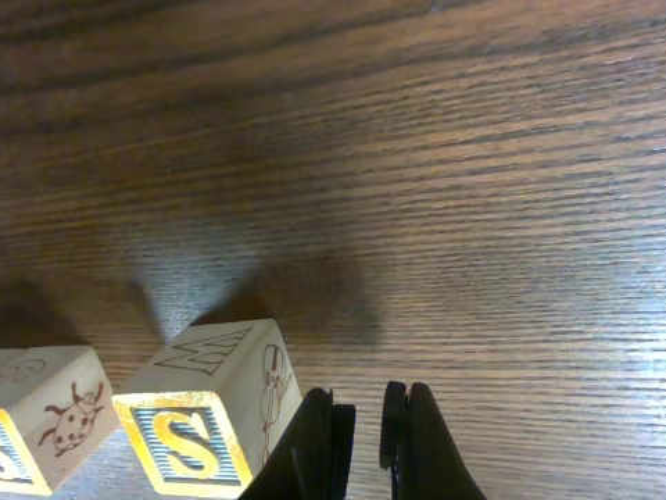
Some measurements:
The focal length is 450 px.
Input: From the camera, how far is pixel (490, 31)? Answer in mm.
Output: Around 83 millimeters
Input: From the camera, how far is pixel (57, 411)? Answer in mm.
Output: Around 127 millimeters
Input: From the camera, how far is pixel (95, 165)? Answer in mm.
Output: Around 119 millimeters
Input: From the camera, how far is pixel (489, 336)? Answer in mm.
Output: Around 104 millimeters
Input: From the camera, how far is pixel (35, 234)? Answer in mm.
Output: Around 134 millimeters
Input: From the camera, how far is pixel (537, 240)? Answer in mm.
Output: Around 94 millimeters
